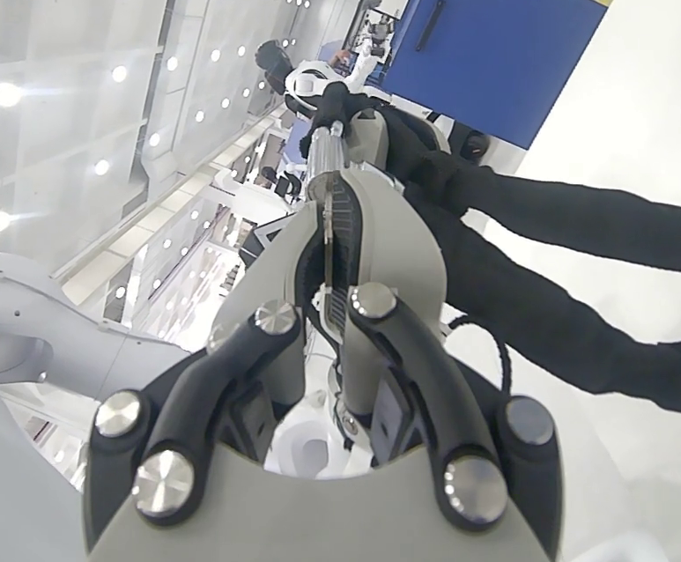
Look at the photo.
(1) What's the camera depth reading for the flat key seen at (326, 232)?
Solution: 5 in
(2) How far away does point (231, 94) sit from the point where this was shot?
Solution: 221 in
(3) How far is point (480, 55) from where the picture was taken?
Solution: 38 in
